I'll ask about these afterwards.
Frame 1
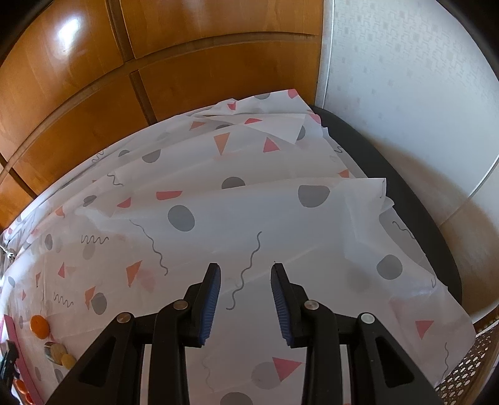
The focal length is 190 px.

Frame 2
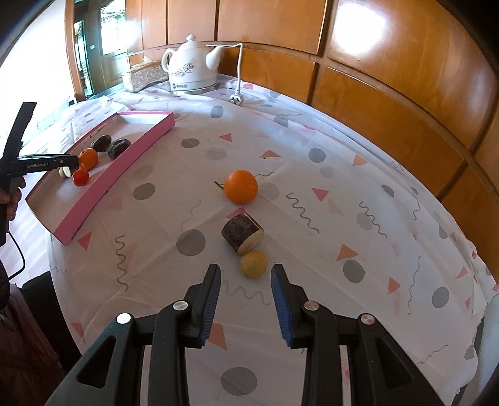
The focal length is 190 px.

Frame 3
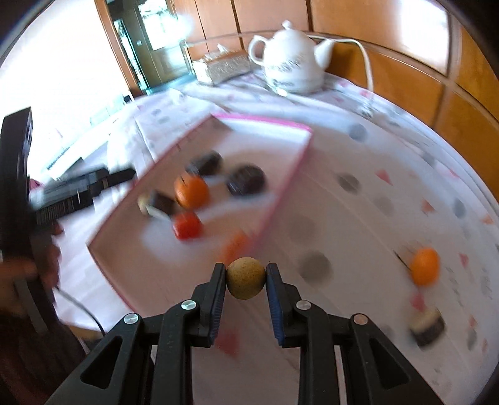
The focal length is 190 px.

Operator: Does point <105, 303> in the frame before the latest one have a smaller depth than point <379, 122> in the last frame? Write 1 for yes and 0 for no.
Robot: 1
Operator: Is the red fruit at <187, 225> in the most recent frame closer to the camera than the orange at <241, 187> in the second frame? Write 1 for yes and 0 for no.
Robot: 1
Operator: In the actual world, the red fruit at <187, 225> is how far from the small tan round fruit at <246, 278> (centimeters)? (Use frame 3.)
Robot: 9.6cm
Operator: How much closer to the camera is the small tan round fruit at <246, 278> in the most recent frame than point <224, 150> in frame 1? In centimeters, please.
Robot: 15.3cm
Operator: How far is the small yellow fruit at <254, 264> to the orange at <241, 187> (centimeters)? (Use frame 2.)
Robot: 8.8cm
